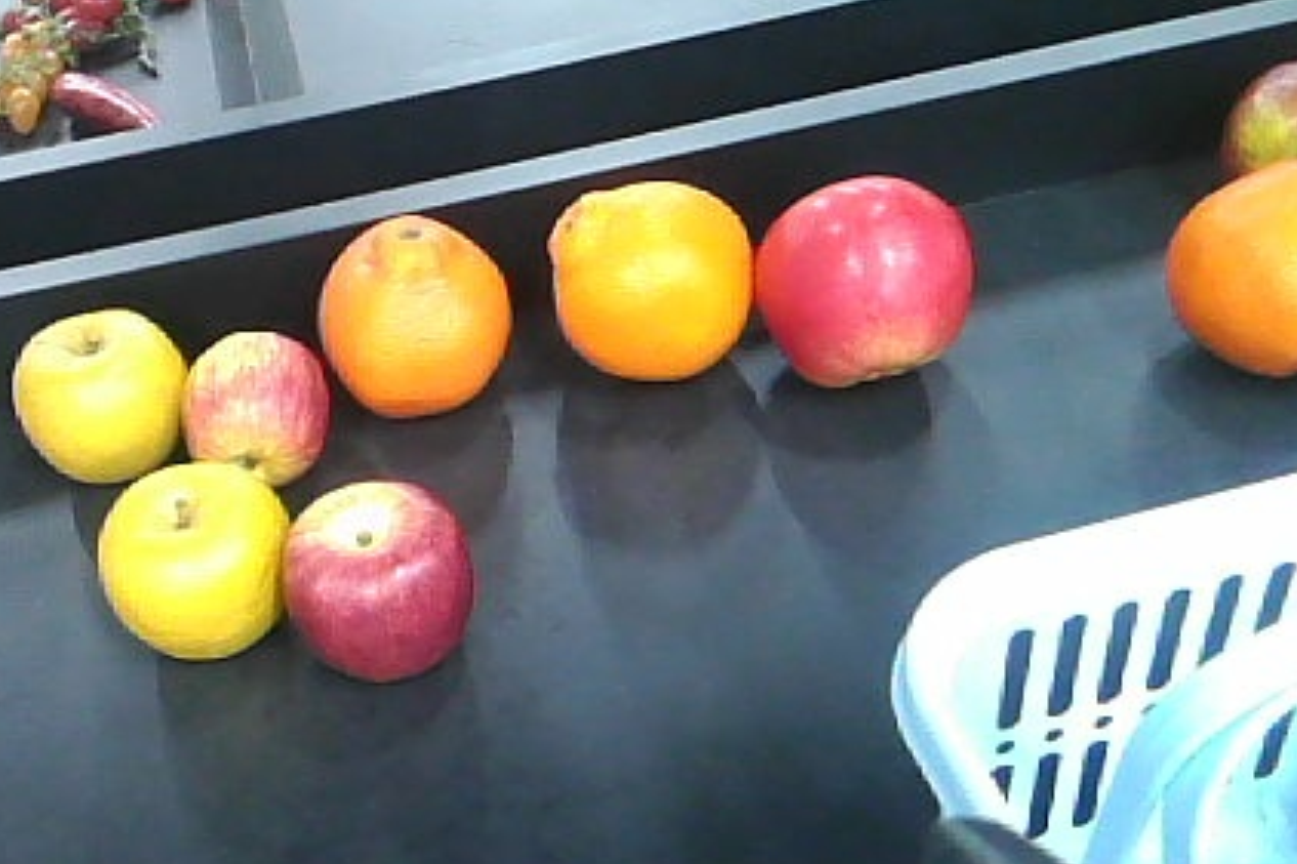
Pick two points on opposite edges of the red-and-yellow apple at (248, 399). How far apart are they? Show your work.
Real span: about 6.5 cm
Opposite edges: (190, 380), (327, 425)
Apparent span = sqrt((327 - 190)^2 + (425 - 380)^2) = 144 px
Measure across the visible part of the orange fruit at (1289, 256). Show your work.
Real span: about 8.8 cm
Opposite edges: (1289, 161), (1289, 373)
Apparent span = 373 - 161 = 212 px
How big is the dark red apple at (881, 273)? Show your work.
Real span: about 9.3 cm
Opposite edges: (757, 303), (972, 252)
Apparent span = sqrt((972 - 757)^2 + (303 - 252)^2) = 221 px
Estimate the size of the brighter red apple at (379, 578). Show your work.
Real span: about 8.0 cm
Opposite edges: (379, 481), (379, 681)
Apparent span = 681 - 481 = 200 px
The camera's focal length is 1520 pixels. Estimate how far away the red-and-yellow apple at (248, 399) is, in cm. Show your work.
Depth = focal length * real span / apparent span = 1520 * 6.5 / 144 = 68.6 cm
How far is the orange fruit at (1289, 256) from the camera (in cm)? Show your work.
Depth = focal length * real span / apparent span = 1520 * 8.8 / 212 = 63.1 cm
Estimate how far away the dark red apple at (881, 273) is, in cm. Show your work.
Depth = focal length * real span / apparent span = 1520 * 9.3 / 221 = 64.0 cm
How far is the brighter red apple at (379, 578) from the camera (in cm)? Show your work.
Depth = focal length * real span / apparent span = 1520 * 8.0 / 200 = 60.8 cm
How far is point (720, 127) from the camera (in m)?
0.752
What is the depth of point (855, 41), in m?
0.835
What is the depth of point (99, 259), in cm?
74.5
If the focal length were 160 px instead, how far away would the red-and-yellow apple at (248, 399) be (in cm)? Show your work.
Depth = focal length * real span / apparent span = 160 * 6.5 / 144 = 7.2 cm
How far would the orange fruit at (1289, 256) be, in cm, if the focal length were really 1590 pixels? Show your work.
Depth = focal length * real span / apparent span = 1590 * 8.8 / 212 = 66.0 cm
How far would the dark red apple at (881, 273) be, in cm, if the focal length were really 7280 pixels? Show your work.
Depth = focal length * real span / apparent span = 7280 * 9.3 / 221 = 306.4 cm
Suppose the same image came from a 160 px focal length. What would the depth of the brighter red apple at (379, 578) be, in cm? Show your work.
Depth = focal length * real span / apparent span = 160 * 8.0 / 200 = 6.4 cm
